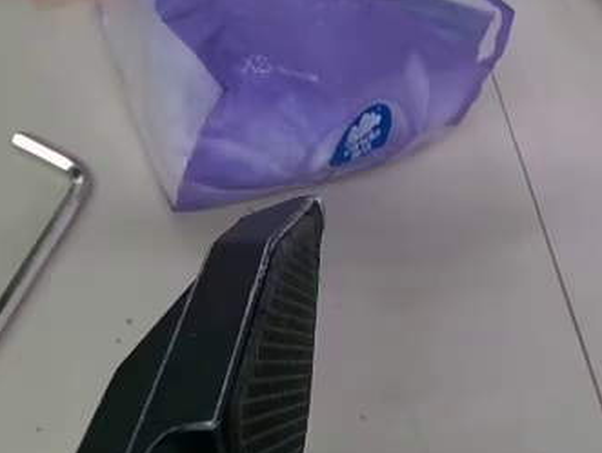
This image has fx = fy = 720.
The spot at (x=464, y=73) lies at roughly twenty-seven centimetres from the camera.
Between the spot at (x=273, y=139) and the spot at (x=479, y=20), the nearer to the camera turns out to be the spot at (x=273, y=139).
Of the spot at (x=284, y=399) and the spot at (x=264, y=184), the one farther from the camera is the spot at (x=264, y=184).
Along the camera's viewing axis, the spot at (x=266, y=17) is twenty-three centimetres out.
The depth at the spot at (x=308, y=22) is twenty-three centimetres.
